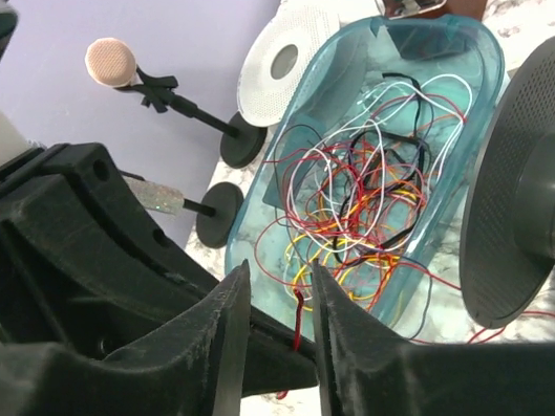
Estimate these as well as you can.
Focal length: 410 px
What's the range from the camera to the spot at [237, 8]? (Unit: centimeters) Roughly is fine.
77 cm
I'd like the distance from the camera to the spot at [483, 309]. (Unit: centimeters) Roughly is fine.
25 cm
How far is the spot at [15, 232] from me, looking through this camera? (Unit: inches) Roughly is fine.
5 in
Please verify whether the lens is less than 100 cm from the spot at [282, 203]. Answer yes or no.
yes
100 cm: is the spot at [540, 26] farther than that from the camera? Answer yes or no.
no
